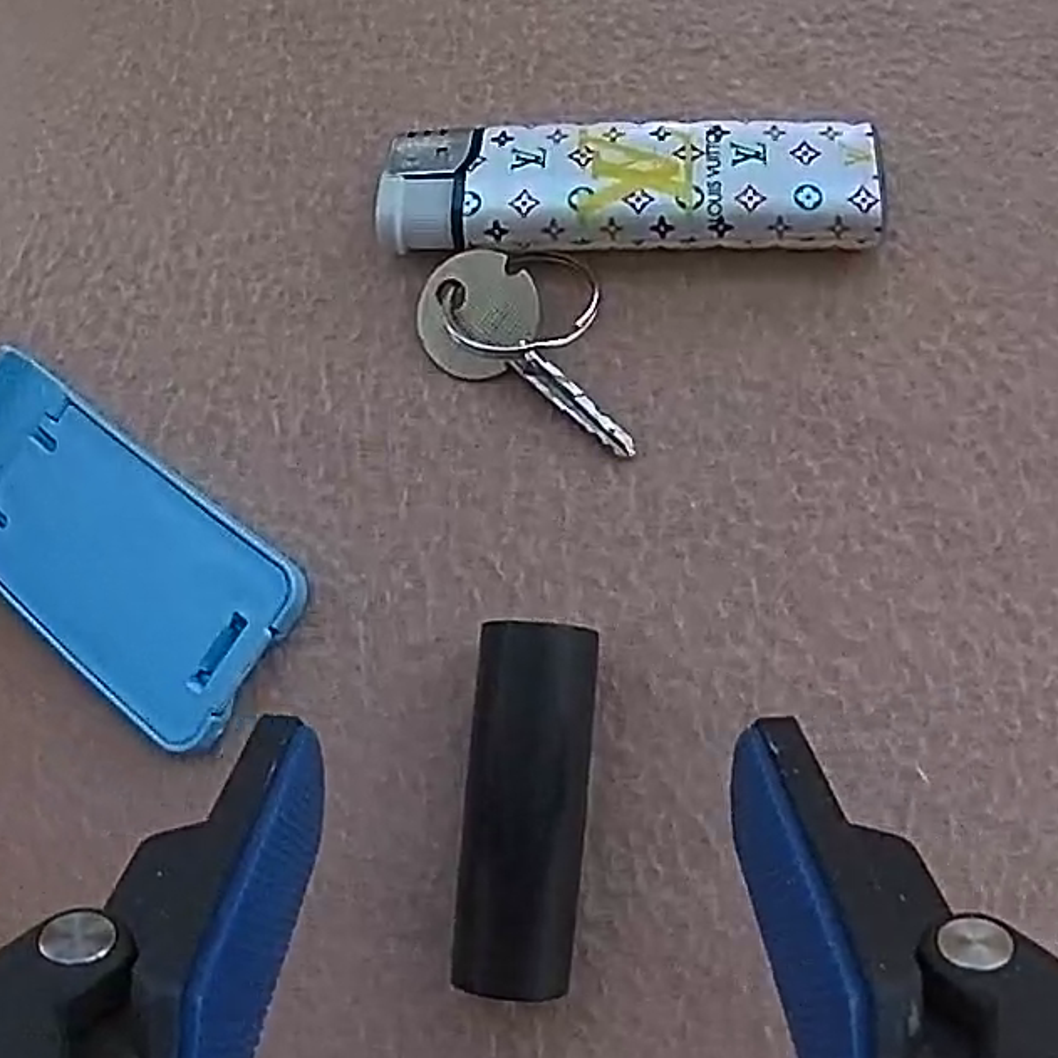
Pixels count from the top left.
### What's the black tube at column 532, row 698's width?
0.016 m.

### How do the black tube at column 532, row 698 and the key at column 477, row 297 compare, which is closer to the camera?
The black tube.

### Estimate how far from the lens the lighter is.
0.157 m.

### Quick question, how long is the lighter?
0.081 m.

